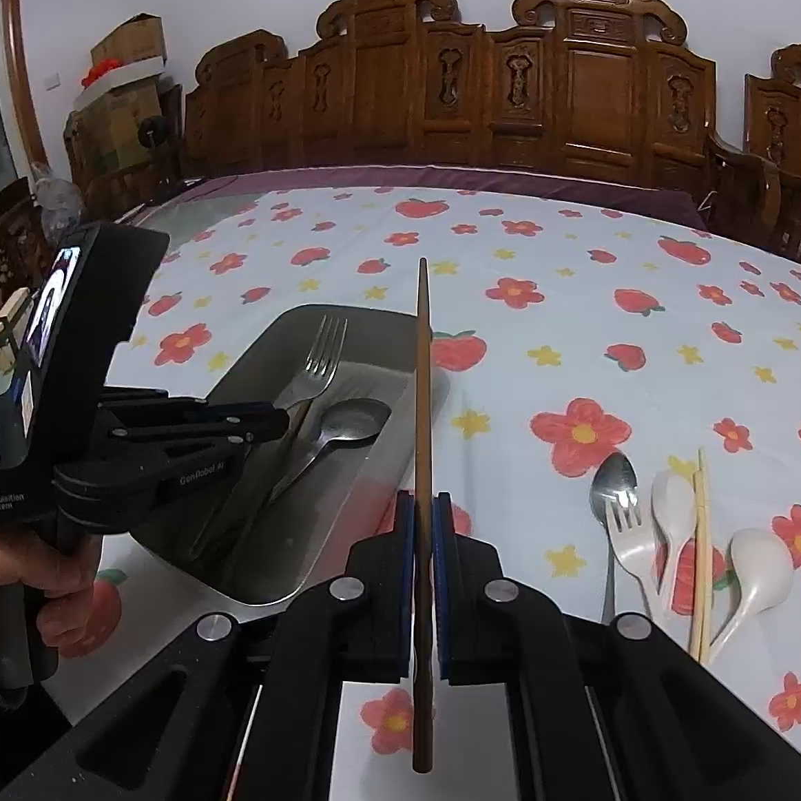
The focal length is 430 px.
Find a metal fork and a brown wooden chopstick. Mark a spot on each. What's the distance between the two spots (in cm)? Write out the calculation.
Metal fork: pixel (312, 380), depth ~ 32.5 cm
Brown wooden chopstick: pixel (423, 691), depth ~ 9.0 cm
Difference in the image plane ~ 12.5 cm
Depth difference = 32.5 - 9.0 = 23.5 cm
Total distance = sqrt(difference in the image plane**2 + depth difference**2) = sqrt(12.5**2 + 23.5**2) = 26.6 cm
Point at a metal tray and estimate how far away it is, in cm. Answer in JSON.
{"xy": [300, 538], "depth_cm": 23.0}
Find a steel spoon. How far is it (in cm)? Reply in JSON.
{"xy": [350, 423], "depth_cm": 28.2}
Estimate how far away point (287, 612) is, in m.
0.071
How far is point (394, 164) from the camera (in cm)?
121.7
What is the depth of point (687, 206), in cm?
87.1
